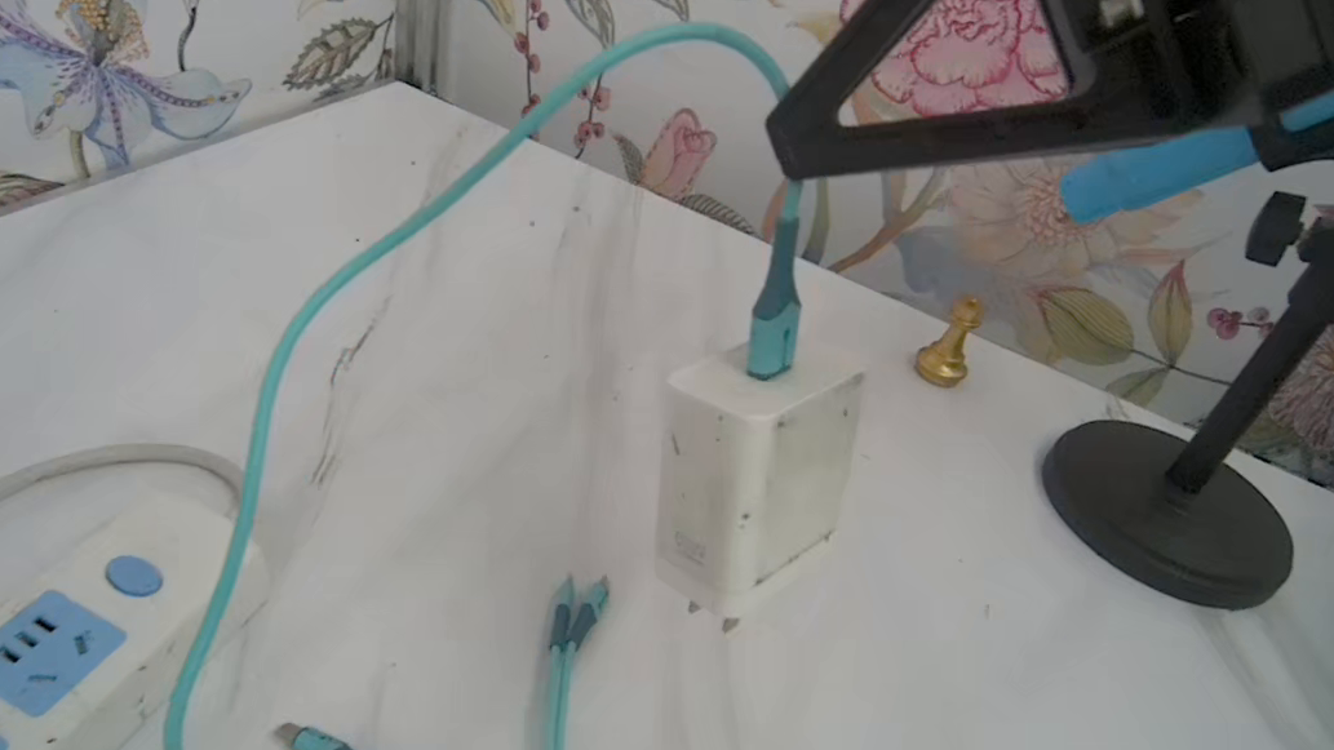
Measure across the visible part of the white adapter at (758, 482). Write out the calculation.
True size ≈ 5.0 cm
Edge pixels: (660, 474), (844, 489)
Size in pixels = √((844 − 660)² + (489 − 474)²) = 185 px
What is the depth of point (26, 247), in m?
0.461
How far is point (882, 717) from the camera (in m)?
0.329
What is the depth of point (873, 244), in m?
0.641
